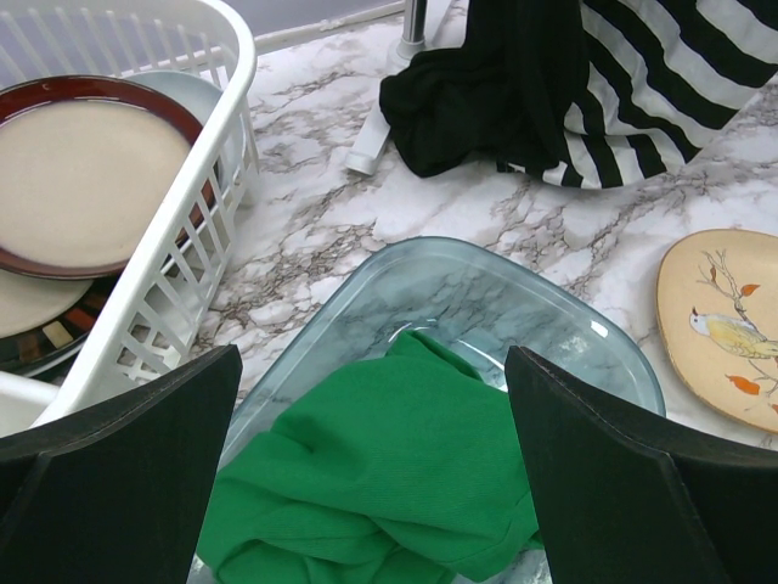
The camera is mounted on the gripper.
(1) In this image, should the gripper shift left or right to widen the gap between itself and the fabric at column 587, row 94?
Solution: left
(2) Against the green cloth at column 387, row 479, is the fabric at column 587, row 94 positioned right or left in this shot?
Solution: right
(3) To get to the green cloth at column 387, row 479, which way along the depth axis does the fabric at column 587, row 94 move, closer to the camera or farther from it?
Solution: closer
